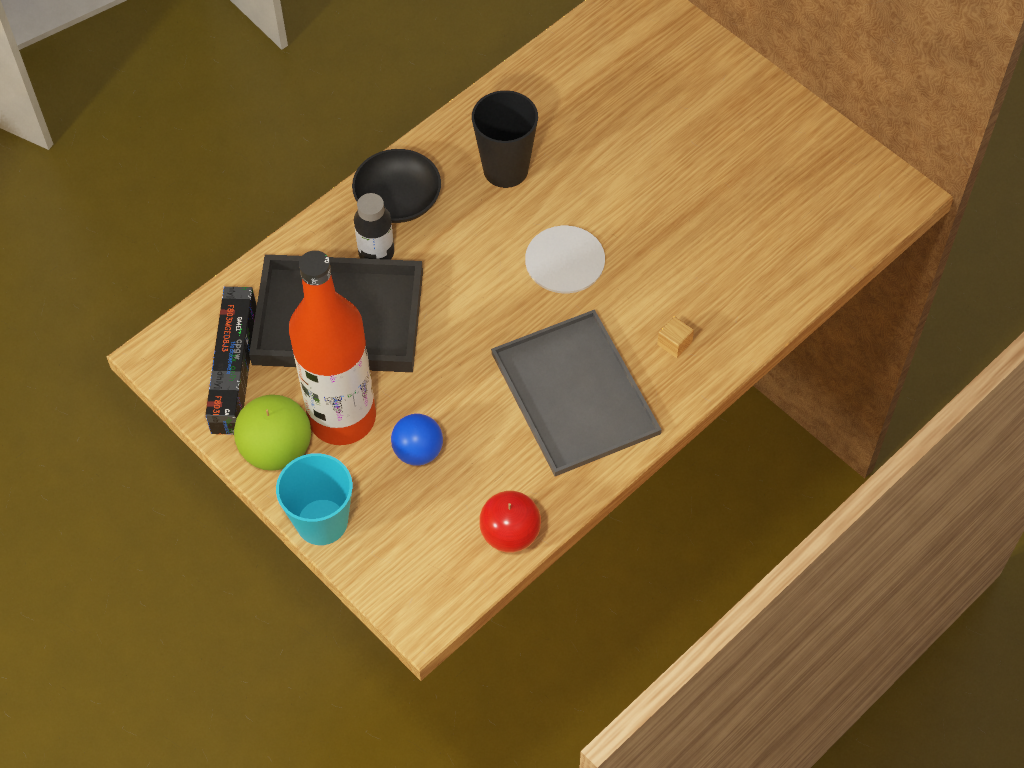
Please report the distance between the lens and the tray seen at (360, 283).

About 2.10 m.

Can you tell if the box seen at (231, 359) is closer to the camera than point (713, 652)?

No

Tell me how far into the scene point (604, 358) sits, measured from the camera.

I'd estimate 2.04 m.

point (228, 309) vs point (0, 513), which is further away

Point (0, 513), it's more distant.

